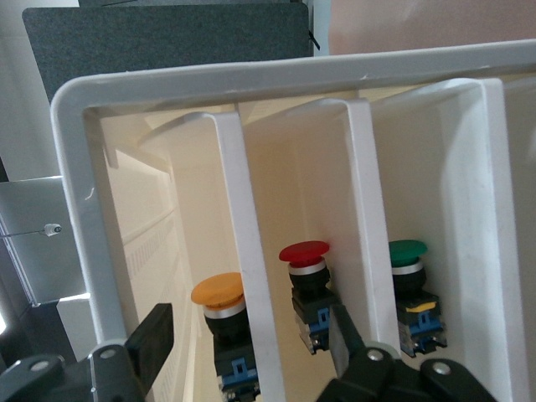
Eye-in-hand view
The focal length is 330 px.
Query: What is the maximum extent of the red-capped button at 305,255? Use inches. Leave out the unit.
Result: 1.5
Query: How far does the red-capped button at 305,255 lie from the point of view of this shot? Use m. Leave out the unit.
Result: 0.238
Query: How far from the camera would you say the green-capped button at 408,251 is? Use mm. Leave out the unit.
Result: 234
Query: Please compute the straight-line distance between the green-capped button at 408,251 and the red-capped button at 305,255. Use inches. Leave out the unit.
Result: 2.9
